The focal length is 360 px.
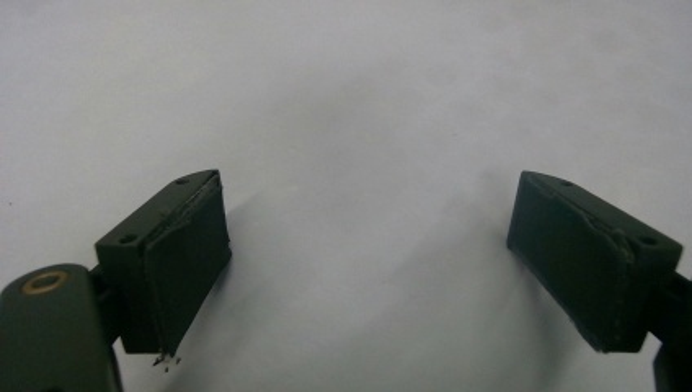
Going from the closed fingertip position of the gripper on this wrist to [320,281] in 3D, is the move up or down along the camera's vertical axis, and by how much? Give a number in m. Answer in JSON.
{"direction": "down", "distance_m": 0.022}

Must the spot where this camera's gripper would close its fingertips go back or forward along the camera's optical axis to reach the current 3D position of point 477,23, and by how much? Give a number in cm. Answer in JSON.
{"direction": "forward", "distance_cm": 3.1}

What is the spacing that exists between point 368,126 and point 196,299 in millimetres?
75

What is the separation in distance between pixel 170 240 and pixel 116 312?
15 mm

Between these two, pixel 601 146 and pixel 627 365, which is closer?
pixel 627 365

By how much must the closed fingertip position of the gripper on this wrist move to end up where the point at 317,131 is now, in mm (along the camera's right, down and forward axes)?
(-20, -24, 8)

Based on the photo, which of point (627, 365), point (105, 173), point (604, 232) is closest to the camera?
point (604, 232)

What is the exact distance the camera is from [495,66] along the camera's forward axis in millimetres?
134

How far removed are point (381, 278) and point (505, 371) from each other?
3.9 centimetres

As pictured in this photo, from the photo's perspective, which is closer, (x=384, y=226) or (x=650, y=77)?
(x=384, y=226)

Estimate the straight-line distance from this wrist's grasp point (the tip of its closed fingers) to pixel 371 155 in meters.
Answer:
0.016

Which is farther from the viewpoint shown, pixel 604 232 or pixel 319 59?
pixel 319 59

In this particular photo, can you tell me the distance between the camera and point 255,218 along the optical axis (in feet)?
0.349

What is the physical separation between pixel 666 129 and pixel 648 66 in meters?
0.030

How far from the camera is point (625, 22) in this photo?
0.475ft

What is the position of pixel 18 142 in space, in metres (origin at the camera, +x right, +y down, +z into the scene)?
(-0.107, -0.018, 0.115)

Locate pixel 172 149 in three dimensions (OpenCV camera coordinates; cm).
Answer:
(-5.7, -1.5, 11.5)

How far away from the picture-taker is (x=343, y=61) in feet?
0.436

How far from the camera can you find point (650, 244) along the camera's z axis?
0.061 m

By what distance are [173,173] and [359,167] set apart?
0.194ft

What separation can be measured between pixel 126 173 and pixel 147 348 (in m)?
0.066

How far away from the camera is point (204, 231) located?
0.080 m

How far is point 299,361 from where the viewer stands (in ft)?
0.296

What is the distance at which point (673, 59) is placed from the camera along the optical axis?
136 millimetres

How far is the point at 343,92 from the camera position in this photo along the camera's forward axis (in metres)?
0.127

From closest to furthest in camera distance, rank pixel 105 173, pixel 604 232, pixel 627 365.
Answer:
1. pixel 604 232
2. pixel 627 365
3. pixel 105 173

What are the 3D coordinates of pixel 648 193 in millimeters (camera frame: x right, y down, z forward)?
(97, -1, 112)
